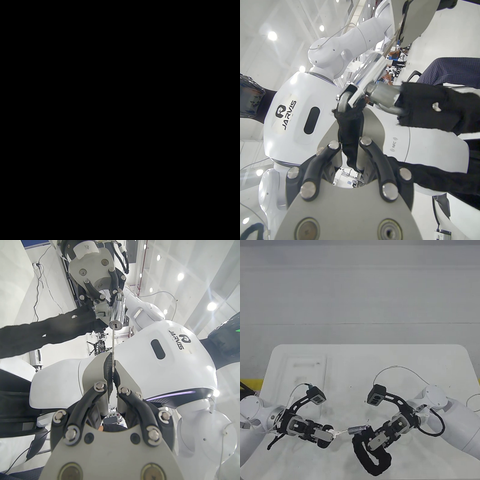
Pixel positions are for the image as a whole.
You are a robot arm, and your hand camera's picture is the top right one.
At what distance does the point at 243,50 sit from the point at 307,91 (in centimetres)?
379.7

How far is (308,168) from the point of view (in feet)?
0.226

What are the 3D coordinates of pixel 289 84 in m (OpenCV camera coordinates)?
(-0.200, -0.100, 0.290)

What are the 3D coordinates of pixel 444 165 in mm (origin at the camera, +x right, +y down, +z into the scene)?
(228, 125, 301)

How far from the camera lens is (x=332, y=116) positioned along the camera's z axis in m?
0.284

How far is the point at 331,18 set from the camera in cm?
439.1

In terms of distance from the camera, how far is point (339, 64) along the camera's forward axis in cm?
39.1

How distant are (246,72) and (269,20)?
155.7cm

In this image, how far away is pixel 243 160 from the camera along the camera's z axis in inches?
106.57

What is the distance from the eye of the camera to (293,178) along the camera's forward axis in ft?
0.215

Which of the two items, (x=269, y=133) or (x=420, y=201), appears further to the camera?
(x=420, y=201)

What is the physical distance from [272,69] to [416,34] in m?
4.288

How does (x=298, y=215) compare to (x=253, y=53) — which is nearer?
(x=298, y=215)

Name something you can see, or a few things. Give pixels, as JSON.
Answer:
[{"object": "metal shackle", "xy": [342, 103]}]

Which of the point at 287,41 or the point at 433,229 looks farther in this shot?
the point at 287,41

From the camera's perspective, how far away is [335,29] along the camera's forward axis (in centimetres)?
481.8

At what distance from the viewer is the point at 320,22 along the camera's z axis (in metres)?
3.983

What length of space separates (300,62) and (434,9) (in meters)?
4.769
